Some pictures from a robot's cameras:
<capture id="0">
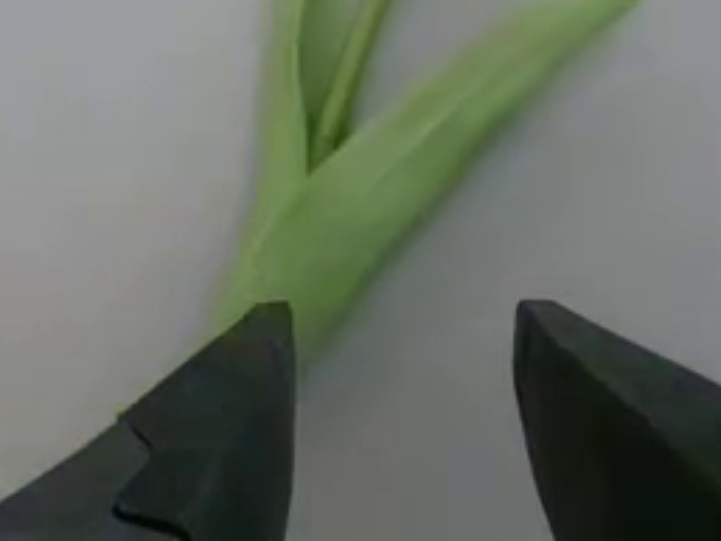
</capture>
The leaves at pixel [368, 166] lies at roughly 13.3 centimeters from the camera.
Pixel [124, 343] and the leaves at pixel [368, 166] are 4.8 centimeters apart.
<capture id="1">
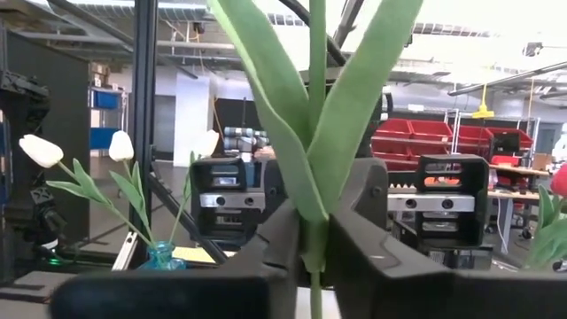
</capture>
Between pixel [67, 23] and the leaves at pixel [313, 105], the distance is 527.3 centimeters.
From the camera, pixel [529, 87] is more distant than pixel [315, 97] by 406.1 centimeters.
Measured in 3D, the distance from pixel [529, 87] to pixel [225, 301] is 558.5 centimeters.
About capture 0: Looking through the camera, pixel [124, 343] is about 14.3 centimeters away.
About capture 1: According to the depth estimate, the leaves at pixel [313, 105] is 9.2 centimeters from the camera.
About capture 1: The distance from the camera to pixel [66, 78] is 229.1 centimeters.
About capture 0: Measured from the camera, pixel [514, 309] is 14.6 centimeters away.
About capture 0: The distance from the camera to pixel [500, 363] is 14.6 centimeters.
